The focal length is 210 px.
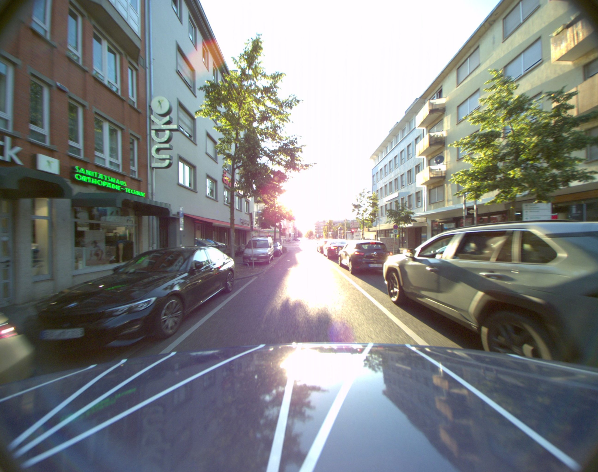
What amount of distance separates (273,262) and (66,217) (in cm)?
1026

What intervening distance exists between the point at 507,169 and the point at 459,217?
11.0 metres

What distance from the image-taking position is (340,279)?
8.30m

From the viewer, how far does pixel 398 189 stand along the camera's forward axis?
95.0 feet

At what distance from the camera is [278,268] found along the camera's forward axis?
12229 millimetres

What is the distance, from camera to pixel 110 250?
8.07 meters

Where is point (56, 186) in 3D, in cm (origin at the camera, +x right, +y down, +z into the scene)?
(-539, -115, 464)

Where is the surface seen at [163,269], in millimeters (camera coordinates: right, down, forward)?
(-3364, 761, 5161)

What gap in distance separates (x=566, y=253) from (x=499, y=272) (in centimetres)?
56

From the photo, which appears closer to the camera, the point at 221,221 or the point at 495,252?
the point at 495,252

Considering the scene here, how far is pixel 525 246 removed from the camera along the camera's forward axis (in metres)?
2.15

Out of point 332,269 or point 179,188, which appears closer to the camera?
point 332,269

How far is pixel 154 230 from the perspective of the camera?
9.64m

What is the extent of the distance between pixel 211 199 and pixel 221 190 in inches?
96.3

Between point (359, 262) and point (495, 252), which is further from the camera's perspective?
point (359, 262)

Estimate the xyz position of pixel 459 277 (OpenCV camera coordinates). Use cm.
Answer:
(212, 52, 279)

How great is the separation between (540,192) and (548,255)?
8.51m

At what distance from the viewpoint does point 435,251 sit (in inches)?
141

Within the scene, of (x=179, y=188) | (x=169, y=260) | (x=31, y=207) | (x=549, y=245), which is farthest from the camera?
(x=179, y=188)

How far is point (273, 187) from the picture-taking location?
905 centimetres

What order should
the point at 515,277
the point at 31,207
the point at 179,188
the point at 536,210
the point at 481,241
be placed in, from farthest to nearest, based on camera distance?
the point at 179,188, the point at 536,210, the point at 31,207, the point at 481,241, the point at 515,277

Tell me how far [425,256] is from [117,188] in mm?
9778

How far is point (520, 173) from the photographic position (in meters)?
7.61
